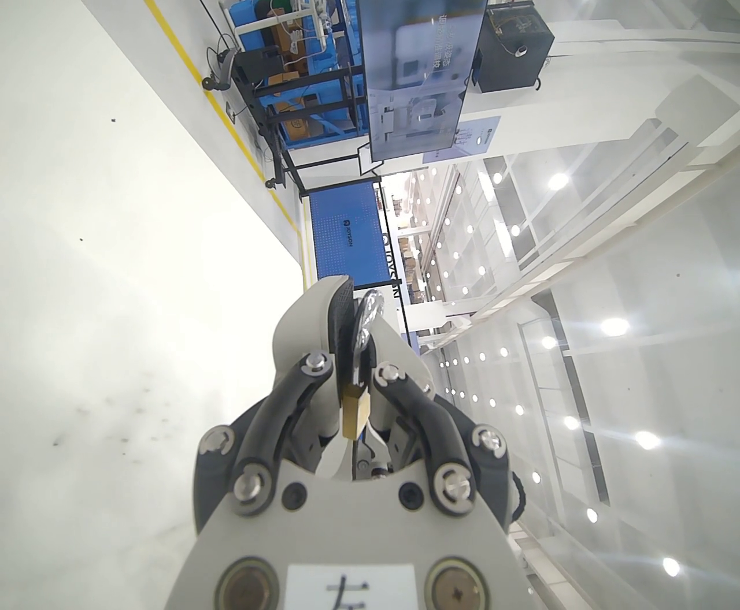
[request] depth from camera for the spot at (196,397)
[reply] 291 mm or so.
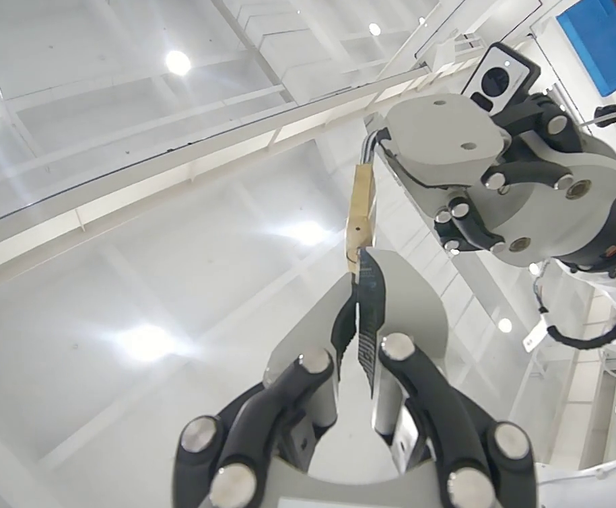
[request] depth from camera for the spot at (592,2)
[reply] 1198 mm or so.
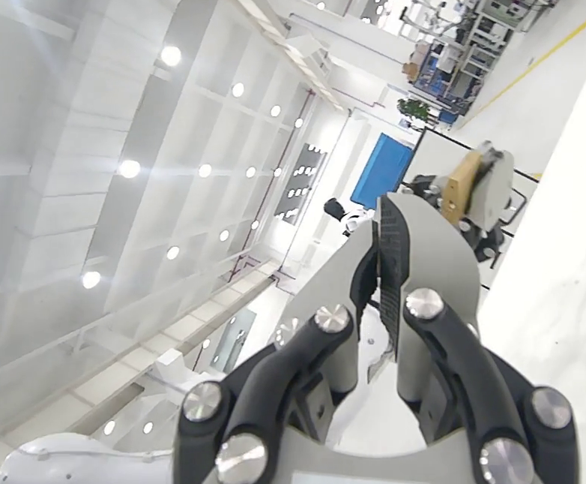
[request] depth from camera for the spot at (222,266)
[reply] 7277 mm or so.
